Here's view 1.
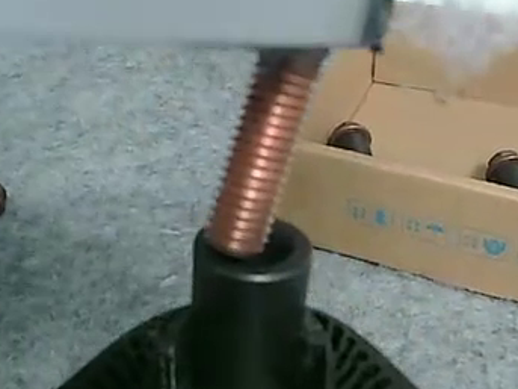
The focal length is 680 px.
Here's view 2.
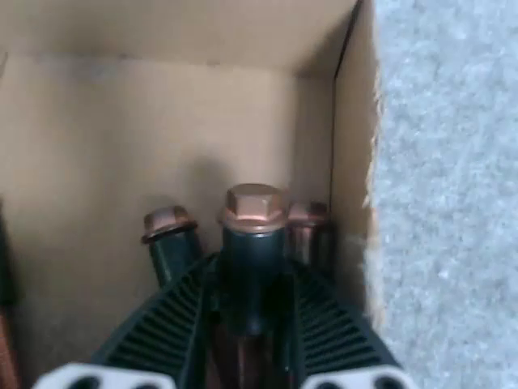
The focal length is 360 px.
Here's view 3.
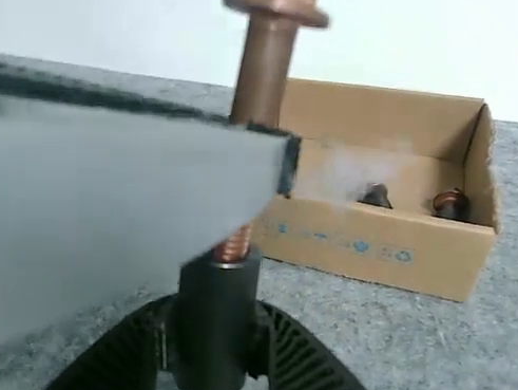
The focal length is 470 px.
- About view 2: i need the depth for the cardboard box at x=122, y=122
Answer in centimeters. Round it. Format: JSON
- {"result_cm": 16}
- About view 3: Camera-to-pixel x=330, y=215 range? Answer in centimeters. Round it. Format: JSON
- {"result_cm": 25}
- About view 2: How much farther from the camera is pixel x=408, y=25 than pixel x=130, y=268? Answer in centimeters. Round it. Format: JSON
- {"result_cm": 3}
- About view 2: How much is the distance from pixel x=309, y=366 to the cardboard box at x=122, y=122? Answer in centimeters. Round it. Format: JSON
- {"result_cm": 13}
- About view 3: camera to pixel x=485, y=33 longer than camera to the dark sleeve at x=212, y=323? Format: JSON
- {"result": true}
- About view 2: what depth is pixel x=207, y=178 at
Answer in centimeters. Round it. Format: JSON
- {"result_cm": 16}
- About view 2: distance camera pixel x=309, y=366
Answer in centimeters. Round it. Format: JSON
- {"result_cm": 8}
